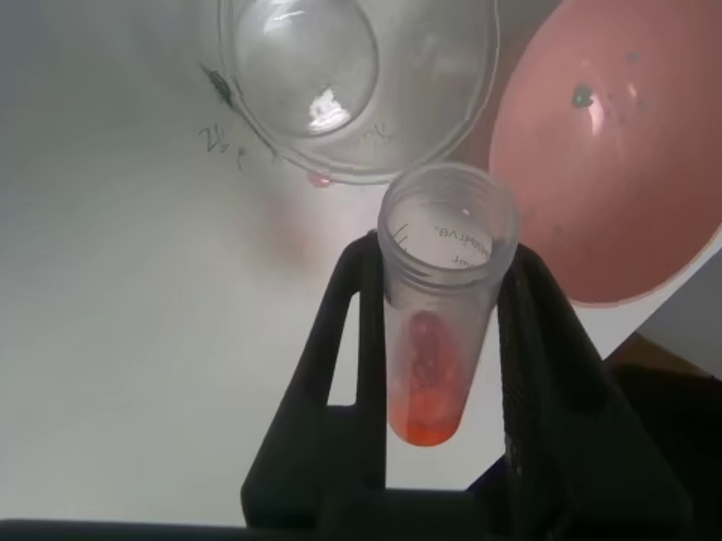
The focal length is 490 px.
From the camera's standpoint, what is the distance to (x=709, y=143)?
0.242m

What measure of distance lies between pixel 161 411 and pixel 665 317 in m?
0.690

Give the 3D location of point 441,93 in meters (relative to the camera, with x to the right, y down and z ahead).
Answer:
(0.042, -0.092, 0.252)

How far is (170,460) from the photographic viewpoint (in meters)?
0.281

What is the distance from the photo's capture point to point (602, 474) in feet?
0.214

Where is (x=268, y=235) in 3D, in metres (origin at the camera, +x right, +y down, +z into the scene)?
(-0.046, -0.018, 0.253)

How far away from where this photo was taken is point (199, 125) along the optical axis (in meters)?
0.229

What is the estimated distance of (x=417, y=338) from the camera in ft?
0.408

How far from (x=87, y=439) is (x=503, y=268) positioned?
9.86 inches

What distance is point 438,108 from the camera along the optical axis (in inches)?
10.02

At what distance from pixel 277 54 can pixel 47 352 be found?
7.04 inches

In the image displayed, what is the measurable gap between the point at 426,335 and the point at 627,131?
0.718 feet

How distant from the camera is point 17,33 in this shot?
20.2 cm

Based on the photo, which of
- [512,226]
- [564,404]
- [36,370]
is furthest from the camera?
[36,370]

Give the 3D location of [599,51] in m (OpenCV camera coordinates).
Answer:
(0.126, -0.115, 0.248)

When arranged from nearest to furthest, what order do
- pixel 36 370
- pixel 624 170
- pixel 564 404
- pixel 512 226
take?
pixel 564 404
pixel 512 226
pixel 36 370
pixel 624 170

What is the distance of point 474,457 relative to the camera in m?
0.345

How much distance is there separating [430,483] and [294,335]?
0.516 ft

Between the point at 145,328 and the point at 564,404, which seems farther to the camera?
the point at 145,328

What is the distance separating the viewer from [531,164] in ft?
0.892

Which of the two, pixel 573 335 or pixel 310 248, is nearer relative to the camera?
pixel 573 335
